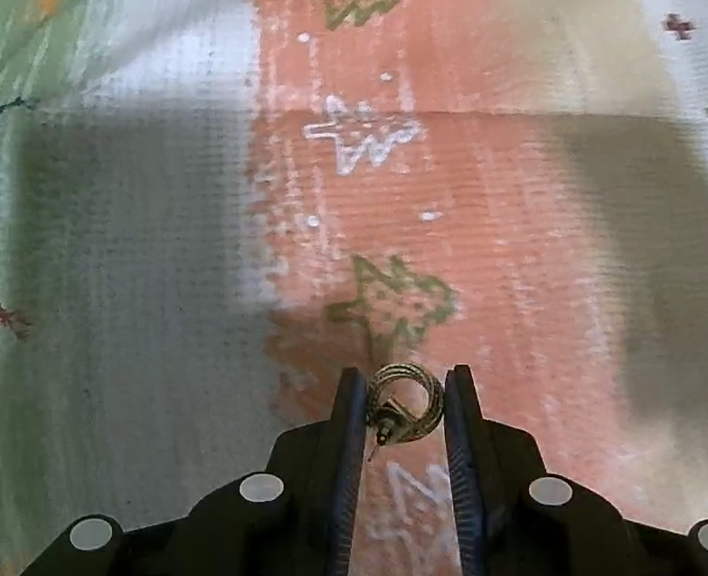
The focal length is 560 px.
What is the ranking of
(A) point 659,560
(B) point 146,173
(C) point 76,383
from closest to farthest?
1. (A) point 659,560
2. (C) point 76,383
3. (B) point 146,173

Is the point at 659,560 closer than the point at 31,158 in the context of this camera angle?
Yes

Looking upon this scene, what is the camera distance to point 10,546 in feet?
0.449

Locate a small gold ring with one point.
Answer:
[409,414]

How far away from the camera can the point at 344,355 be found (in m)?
0.175

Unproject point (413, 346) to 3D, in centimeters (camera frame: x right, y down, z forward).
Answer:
(1.9, 1.9, 17.9)

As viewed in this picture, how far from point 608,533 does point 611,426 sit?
127 millimetres

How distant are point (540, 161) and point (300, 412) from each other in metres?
0.134

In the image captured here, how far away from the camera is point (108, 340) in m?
0.165

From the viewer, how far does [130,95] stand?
0.613 ft

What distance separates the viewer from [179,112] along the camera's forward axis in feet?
0.632

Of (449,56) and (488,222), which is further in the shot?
(449,56)

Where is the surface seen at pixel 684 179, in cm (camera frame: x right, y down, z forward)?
(15.0, -4.8, 21.8)

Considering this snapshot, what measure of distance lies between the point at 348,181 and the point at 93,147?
0.311 feet

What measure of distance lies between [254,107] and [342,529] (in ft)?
0.541

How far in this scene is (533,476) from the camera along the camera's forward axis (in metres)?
0.082

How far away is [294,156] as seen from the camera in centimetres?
19.6

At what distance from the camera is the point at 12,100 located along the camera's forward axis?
179 millimetres

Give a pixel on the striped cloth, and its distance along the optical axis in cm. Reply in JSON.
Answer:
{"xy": [122, 196], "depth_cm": 18.1}
